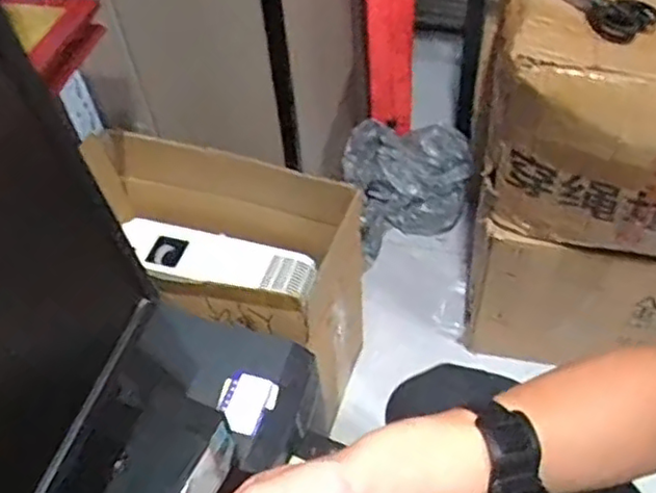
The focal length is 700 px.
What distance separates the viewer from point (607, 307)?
3.292 feet

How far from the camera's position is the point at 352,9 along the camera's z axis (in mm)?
1167

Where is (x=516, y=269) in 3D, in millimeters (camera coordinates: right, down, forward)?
(273, 34, 1006)

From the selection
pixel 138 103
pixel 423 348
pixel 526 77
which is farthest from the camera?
pixel 423 348

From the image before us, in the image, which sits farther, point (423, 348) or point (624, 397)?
point (423, 348)

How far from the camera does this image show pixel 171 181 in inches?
40.58

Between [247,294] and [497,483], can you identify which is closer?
[497,483]

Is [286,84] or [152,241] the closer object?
[286,84]

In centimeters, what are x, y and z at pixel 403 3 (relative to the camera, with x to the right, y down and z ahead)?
(12.5, -40.0, 114.8)

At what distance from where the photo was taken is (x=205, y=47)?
34.17 inches

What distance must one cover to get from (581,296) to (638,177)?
278 mm

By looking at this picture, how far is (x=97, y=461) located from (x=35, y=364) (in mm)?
103

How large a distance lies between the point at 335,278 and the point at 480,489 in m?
0.49

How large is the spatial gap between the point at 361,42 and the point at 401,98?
0.459 feet

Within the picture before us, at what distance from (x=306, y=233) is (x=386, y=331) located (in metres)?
0.32

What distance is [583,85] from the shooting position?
2.395 feet

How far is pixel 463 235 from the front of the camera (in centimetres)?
134.0

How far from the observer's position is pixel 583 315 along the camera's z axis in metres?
1.03

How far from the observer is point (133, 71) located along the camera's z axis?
93.5 cm

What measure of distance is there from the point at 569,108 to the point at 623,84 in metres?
0.06

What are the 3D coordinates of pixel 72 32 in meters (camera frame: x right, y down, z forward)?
(-0.279, -0.233, 0.775)

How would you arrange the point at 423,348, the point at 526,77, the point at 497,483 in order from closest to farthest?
the point at 497,483
the point at 526,77
the point at 423,348

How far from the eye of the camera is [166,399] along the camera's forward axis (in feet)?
2.04
